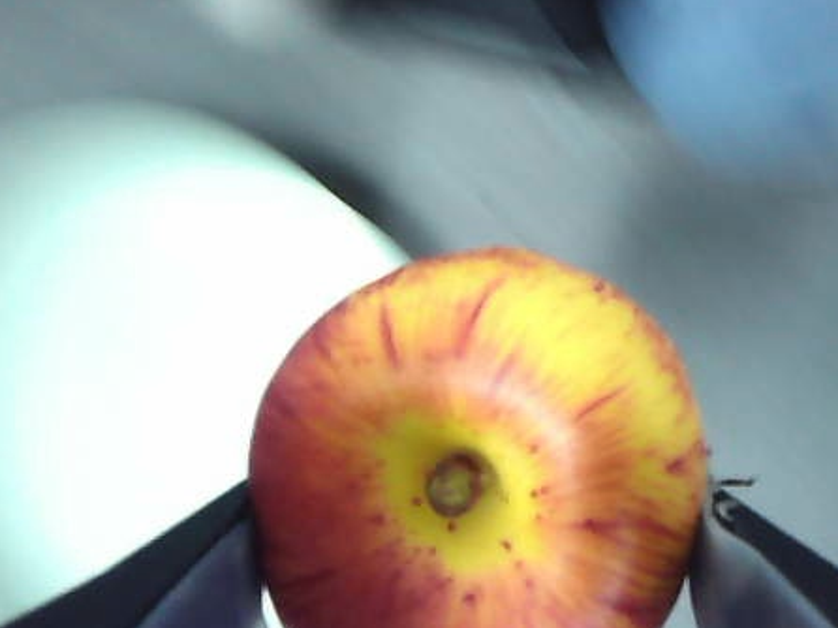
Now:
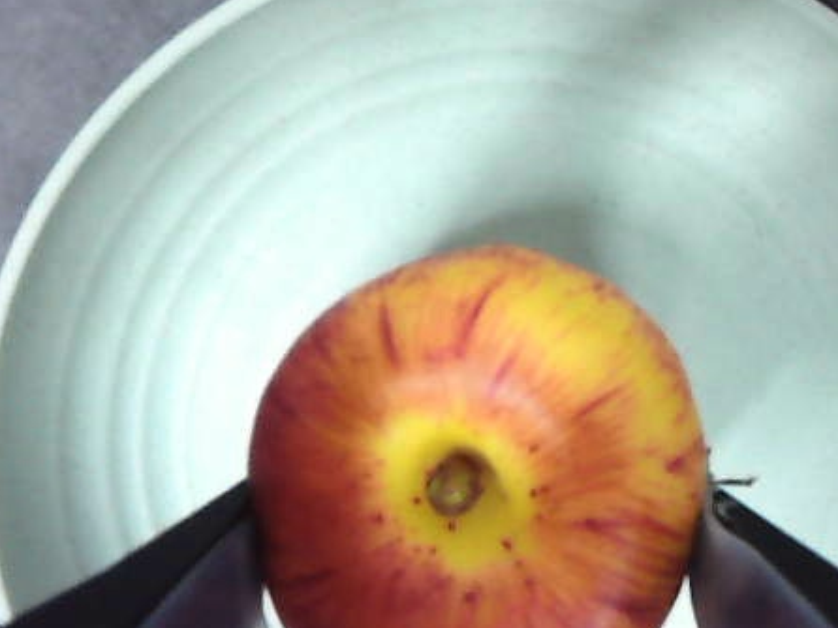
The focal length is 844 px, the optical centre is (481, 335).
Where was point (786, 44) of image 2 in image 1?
[229, 162]
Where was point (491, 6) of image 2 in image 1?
[92, 197]
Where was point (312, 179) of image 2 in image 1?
[46, 313]
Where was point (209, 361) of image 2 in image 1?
[16, 425]
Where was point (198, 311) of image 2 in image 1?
[2, 399]
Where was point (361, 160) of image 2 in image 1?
[69, 295]
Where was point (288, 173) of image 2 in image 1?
[31, 313]
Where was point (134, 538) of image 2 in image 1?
out of view
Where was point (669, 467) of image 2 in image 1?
moved
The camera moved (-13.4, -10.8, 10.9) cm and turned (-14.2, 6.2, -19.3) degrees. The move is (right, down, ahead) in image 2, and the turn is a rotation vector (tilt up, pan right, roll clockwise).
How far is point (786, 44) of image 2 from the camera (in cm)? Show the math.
Same point in image 1: (229, 162)
Lens distortion: small
Corrected for the turn = (229, 162) rotated by (14.2, -6.2, 19.3) degrees = (216, -185)
Parallax in x = 216 − 786 = -570 px
Pixels from centre = 216 − 481 = -265 px
Depth = (focal length × move right − pixels from centre × move ahead) ÷ parallax = (844 × (-13.4) − (-265) × 10.9) ÷ (-570) = (-11309.6 − (-2888.5)) ÷ (-570) = -8421.1 ÷ (-570) = 14.8 cm
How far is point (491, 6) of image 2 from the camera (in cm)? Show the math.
Same point in image 1: (92, 197)
Lens distortion: small
Corrected for the turn = (92, 197) rotated by (14.2, -6.2, 19.3) degrees = (49, -206)
Parallax in x = 49 − 491 = -442 px
Pixels from centre = 49 − 481 = -432 px
Depth = (focal length × move right − pixels from centre × move ahead) ÷ parallax = (844 × (-13.4) − (-432) × 10.9) ÷ (-442) = (-11309.6 − (-4708.8)) ÷ (-442) = -6600.8 ÷ (-442) = 14.9 cm
